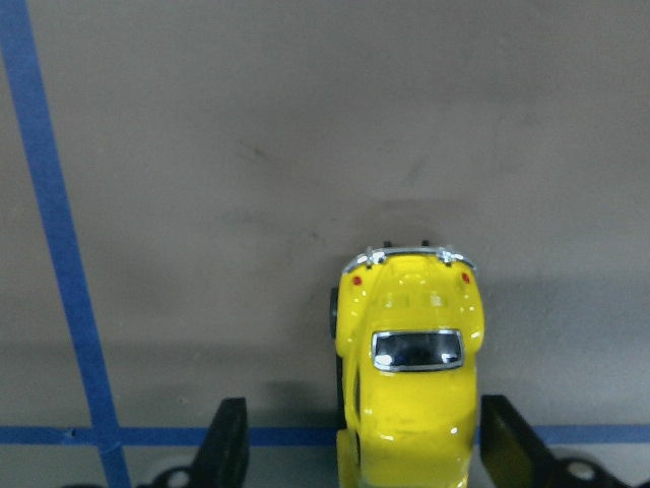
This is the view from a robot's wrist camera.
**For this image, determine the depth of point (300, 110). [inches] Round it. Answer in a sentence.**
Measured from the camera, point (300, 110) is 6in away.

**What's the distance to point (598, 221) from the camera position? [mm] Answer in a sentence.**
In camera coordinates, point (598, 221) has a depth of 154mm.

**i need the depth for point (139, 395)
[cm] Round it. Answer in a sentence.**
The camera sees point (139, 395) at a depth of 18cm.

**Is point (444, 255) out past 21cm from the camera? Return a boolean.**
false

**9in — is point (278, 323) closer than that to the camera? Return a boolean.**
true

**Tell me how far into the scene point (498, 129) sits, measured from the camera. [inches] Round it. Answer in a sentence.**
The distance from the camera to point (498, 129) is 6in.

